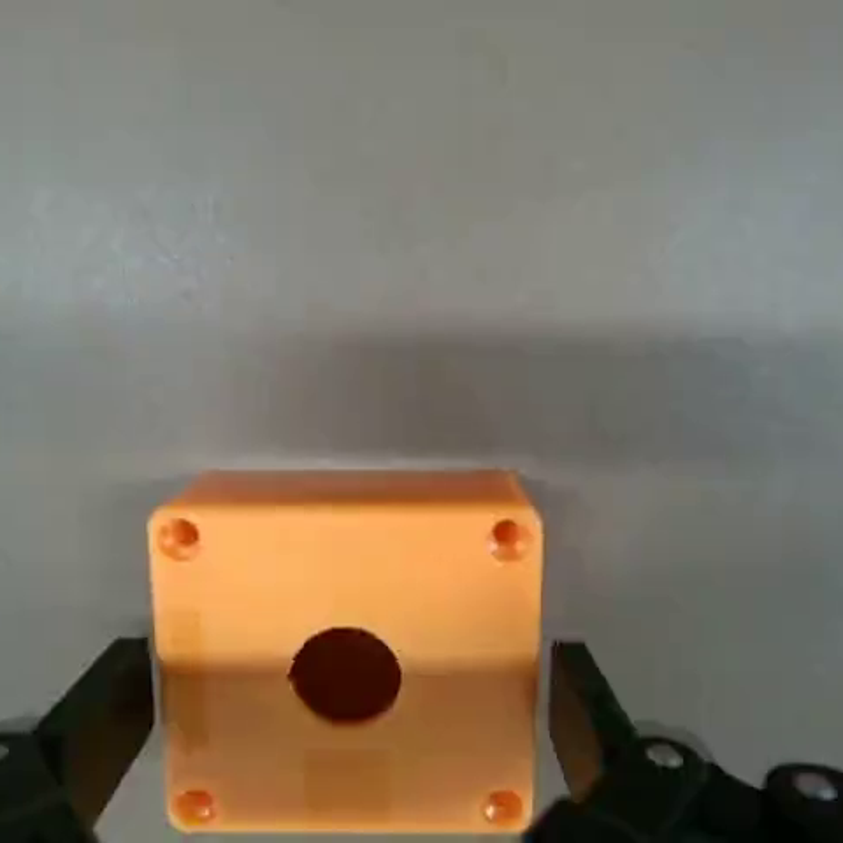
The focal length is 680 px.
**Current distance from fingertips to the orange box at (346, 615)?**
3 centimetres

